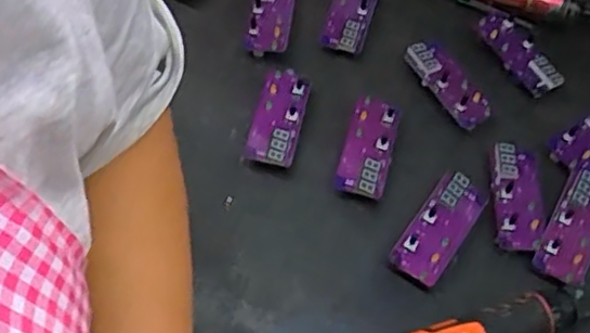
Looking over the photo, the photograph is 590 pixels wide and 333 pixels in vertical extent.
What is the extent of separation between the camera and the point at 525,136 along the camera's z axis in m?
0.725

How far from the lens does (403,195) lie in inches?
27.11

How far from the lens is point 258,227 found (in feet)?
2.288

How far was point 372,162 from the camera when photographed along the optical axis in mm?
701

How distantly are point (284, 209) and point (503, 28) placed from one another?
318 millimetres

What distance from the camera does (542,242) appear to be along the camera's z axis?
64.6 centimetres

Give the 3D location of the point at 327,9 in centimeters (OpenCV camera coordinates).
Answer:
(3.7, -17.8, 81.5)

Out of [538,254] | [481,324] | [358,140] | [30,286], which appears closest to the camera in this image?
[30,286]

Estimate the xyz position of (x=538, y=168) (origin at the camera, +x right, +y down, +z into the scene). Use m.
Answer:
(0.240, 0.002, 0.696)

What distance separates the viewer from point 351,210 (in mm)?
697

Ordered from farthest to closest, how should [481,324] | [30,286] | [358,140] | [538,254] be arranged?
[358,140], [538,254], [481,324], [30,286]

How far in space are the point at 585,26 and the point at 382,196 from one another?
31.5 cm

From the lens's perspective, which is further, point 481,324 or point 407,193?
point 407,193

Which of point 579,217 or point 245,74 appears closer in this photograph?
point 579,217

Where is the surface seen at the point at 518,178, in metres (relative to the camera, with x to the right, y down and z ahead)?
(0.216, 0.012, 0.688)

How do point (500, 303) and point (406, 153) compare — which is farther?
point (406, 153)

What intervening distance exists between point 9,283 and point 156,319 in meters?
0.166

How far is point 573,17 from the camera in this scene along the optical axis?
78.1 centimetres

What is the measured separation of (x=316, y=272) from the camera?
2.195 ft

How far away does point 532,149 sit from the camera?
0.713 metres

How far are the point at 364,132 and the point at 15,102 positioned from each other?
0.529 m

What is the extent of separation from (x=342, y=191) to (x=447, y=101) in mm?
154

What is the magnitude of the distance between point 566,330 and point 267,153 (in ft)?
1.051
